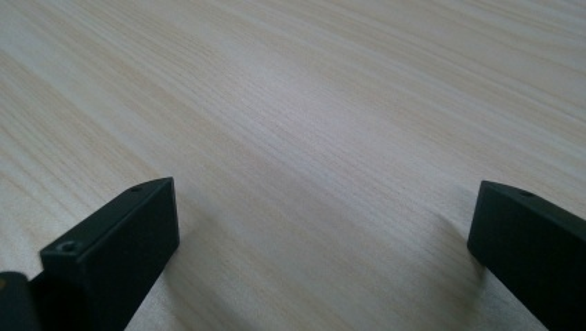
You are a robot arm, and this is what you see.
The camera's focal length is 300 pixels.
Need depth of the spot at 260,22 from the camera.
[A] 14.4 cm
[B] 4.6 cm
[C] 8.1 cm
A
What's the camera depth reading for the spot at 463,262?
[A] 9.3 cm
[B] 19.0 cm
A
is the spot at 28,219 further away than 20 cm from cam
[A] No
[B] Yes
A
What's the depth of the spot at 217,31 in this frame?
[A] 14.1 cm
[B] 25.7 cm
A
Estimate depth: the spot at 470,31.
[A] 59.0 cm
[B] 14.1 cm
[C] 120.8 cm
[D] 28.9 cm
B
distance from camera to the spot at 321,253?
[A] 17.8 cm
[B] 9.5 cm
B
